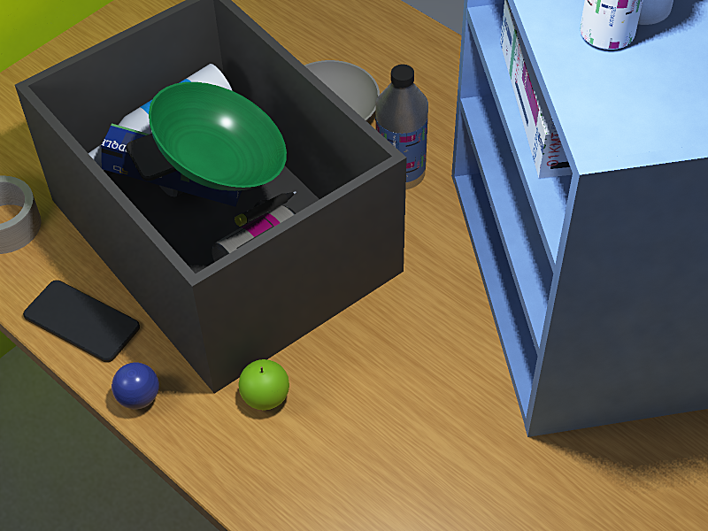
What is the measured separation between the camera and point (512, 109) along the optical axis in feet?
4.31

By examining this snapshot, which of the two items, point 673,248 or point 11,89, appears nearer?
point 673,248

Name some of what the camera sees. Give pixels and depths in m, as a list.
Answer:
- phone (81, 320): 1.525 m
- marker (263, 208): 1.527 m

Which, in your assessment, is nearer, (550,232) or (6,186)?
(550,232)

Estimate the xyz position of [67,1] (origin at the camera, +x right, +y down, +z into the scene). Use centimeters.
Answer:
(-45.8, -42.3, 191.7)

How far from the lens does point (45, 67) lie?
5.986 ft

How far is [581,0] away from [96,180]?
58.7 cm

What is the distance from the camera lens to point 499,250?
1575 mm

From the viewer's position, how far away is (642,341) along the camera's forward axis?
4.241 feet

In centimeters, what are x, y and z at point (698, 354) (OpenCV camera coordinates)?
(38.4, 9.9, 133.5)

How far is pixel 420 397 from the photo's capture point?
1457 millimetres

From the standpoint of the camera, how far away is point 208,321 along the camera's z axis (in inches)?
53.33

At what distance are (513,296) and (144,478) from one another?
89.9 centimetres

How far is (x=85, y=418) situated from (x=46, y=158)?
781 mm

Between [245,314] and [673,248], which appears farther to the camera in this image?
[245,314]

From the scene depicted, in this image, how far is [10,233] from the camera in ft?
5.18

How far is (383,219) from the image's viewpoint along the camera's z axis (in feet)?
4.78

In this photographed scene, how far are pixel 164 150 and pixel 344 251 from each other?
247 millimetres
